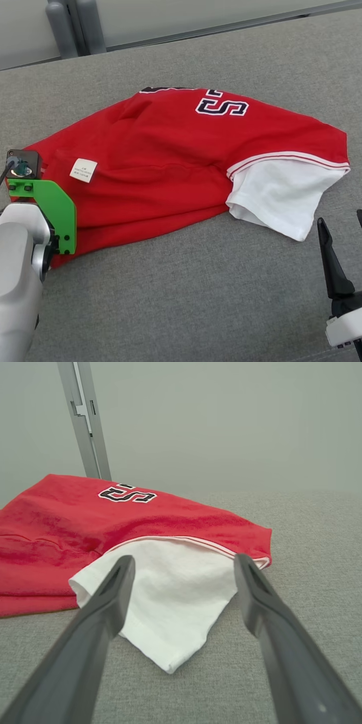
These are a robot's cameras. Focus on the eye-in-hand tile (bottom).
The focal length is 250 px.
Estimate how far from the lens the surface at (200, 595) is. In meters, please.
0.208 m
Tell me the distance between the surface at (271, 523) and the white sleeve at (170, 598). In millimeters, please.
203 mm
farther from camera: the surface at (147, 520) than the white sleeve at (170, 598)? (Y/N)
Y
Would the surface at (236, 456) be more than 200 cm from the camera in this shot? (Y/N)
N
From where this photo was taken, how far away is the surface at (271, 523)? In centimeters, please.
34.4 cm
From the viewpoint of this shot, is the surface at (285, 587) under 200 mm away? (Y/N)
N
